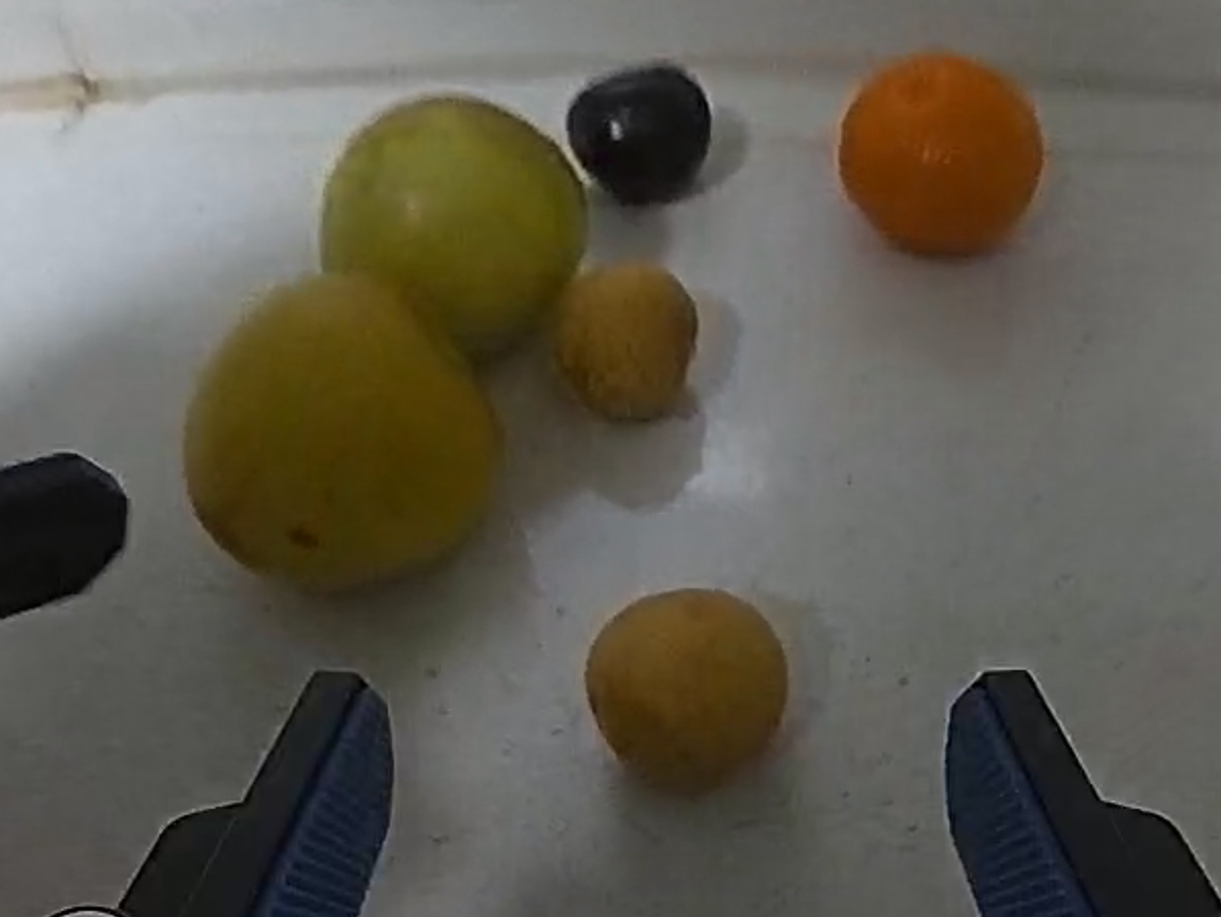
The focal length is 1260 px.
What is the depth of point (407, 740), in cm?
17.4
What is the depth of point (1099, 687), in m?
0.17
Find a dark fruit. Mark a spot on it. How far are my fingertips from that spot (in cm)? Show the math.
Where the fingertips would meet: pixel (678, 700), depth ~ 12.9 cm
Dark fruit: pixel (644, 129), depth ~ 24.9 cm
Ahead = object depth - fingertip depth = 24.9 - 12.9 = 12.0 cm
Right of the fingertips ~ -0.6 cm
Down from the fingertips ~ -8.1 cm
Distance = sqrt(ahead**2 + right**2 + down**2) = sqrt(12.0**2 + (-0.6)**2 + (-8.1)**2) = 14.5 cm
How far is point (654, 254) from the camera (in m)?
0.25
